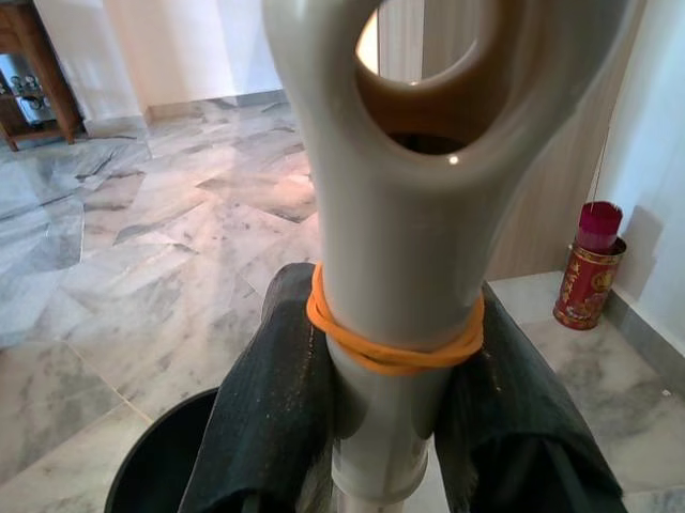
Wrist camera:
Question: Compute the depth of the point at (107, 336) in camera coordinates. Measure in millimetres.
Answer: Approximately 1128 millimetres.

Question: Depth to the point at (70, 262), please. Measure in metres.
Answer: 1.412 metres or so.

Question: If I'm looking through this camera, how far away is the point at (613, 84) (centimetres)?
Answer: I'd say 91.2 centimetres.

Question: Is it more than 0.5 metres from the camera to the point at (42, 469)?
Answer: yes

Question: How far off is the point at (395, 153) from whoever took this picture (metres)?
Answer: It's roughly 0.062 metres from the lens.

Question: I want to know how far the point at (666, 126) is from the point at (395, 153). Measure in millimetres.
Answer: Approximately 1018 millimetres.

